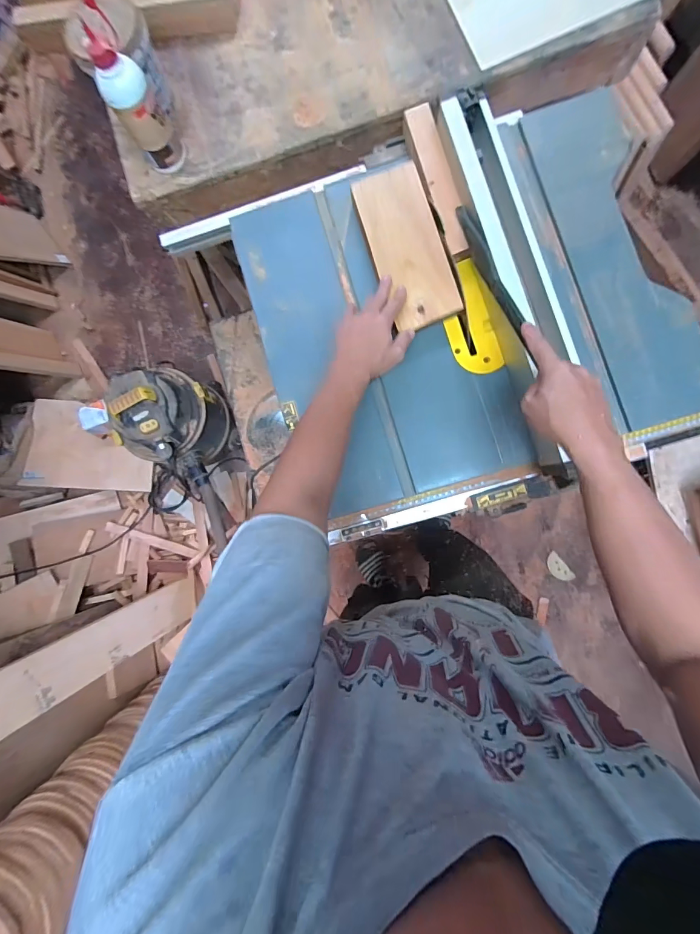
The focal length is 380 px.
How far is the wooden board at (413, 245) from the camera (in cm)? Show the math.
Edge pixels: (379, 171), (433, 323)
Physical size ≈ 25.6 cm
Apparent size = √((433 - 379)² + (323 - 171)²) = 161 px
Depth = focal length × physical size / apparent size = 380 × 25.6 / 161 = 60.4 cm
